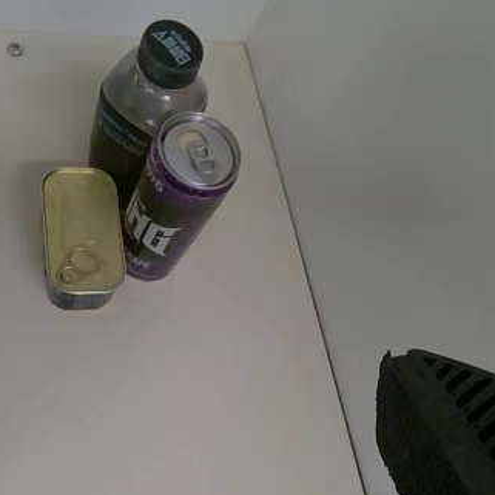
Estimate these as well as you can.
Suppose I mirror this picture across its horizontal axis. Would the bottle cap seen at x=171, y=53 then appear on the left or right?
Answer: Left.
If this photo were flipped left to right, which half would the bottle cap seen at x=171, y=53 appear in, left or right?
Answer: Right.
